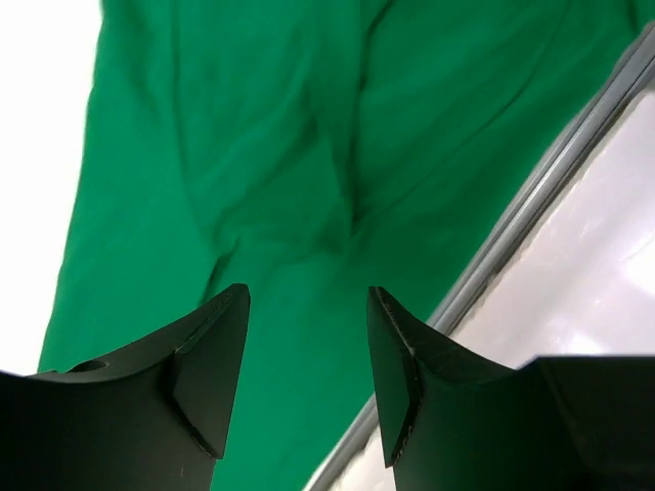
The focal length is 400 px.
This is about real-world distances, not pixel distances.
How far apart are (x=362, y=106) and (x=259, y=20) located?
2.57 inches

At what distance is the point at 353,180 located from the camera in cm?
22.6

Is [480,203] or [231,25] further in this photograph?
[480,203]

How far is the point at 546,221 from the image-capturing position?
0.238m

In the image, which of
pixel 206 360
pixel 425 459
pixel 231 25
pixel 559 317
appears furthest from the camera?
pixel 559 317

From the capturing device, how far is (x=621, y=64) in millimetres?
208

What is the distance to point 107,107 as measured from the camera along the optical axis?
212 millimetres

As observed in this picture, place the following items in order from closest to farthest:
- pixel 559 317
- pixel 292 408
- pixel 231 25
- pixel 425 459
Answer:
pixel 425 459, pixel 231 25, pixel 559 317, pixel 292 408

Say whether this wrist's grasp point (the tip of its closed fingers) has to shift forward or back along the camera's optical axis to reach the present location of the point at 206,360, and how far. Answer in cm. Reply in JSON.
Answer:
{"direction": "back", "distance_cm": 5.2}

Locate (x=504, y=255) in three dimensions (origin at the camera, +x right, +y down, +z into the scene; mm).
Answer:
(115, 4, 250)

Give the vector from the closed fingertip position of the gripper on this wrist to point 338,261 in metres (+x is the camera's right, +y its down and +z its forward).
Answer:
(0.017, -0.009, 0.098)

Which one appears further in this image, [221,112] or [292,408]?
[292,408]

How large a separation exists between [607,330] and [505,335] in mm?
70

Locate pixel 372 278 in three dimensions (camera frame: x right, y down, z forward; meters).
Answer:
(0.033, 0.018, 0.253)

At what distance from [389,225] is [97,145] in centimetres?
17.1

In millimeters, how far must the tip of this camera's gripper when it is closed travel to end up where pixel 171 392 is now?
77

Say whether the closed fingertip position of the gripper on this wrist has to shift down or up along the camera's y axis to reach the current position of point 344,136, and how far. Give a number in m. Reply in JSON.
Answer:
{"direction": "up", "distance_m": 0.077}

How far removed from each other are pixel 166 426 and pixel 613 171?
0.259 m

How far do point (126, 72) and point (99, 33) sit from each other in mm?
20

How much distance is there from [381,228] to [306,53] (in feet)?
0.339

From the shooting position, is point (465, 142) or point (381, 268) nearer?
point (465, 142)

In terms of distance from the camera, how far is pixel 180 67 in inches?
7.95

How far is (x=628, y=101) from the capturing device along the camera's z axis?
214 mm

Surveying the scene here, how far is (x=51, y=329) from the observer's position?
0.887 ft

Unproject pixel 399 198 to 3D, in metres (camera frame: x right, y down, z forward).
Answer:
(0.046, -0.029, 0.231)

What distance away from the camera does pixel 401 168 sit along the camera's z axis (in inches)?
8.77

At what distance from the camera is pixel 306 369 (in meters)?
0.285
